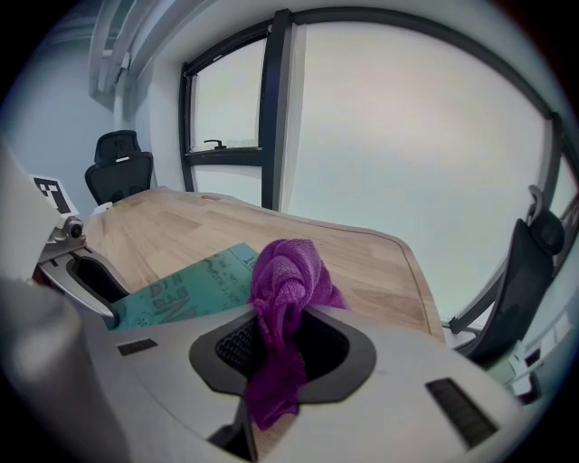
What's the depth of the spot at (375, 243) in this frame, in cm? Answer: The distance between the lens and the spot at (375, 243) is 29.8 cm.
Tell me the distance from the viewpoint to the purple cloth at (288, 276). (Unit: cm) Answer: The purple cloth at (288, 276) sits 9.3 cm from the camera.
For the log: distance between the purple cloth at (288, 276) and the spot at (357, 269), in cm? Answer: Between the purple cloth at (288, 276) and the spot at (357, 269), the distance is 18.1 cm.
